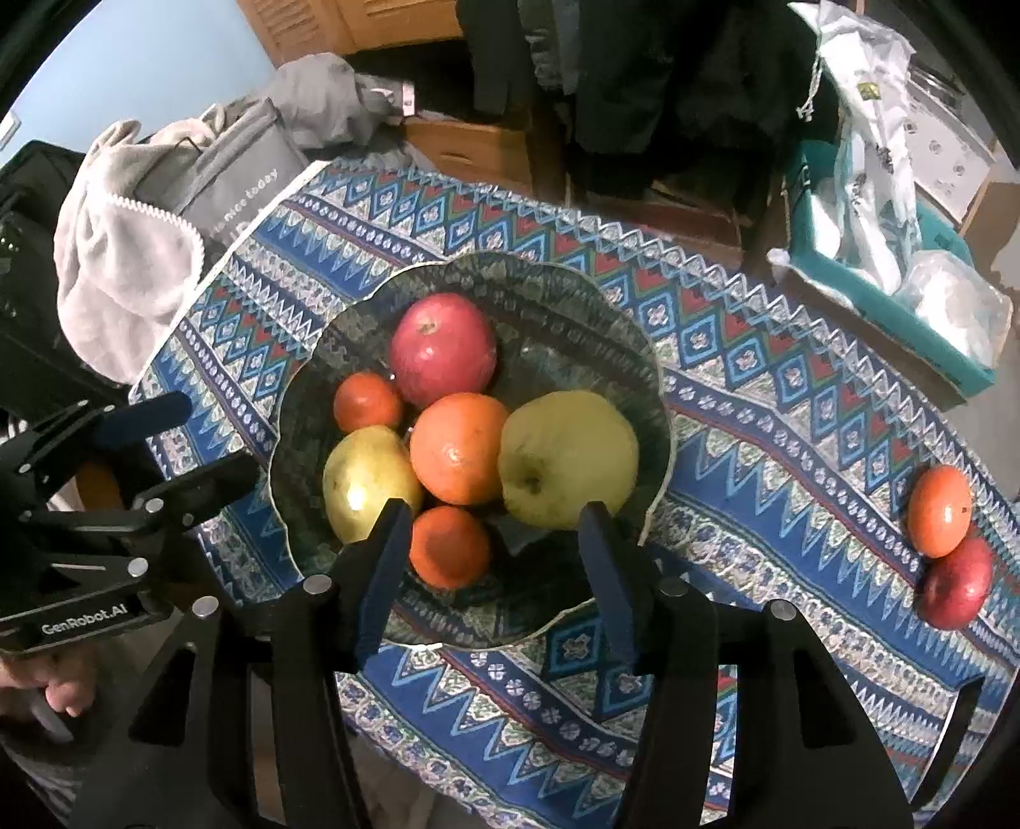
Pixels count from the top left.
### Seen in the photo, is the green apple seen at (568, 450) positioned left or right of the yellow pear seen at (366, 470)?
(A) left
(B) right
B

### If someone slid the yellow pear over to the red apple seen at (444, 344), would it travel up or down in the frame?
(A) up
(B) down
A

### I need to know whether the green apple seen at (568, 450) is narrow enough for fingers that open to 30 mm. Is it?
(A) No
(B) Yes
A

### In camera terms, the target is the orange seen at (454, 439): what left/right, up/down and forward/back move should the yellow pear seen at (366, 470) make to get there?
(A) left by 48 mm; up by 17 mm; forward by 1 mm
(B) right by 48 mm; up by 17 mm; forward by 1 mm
B

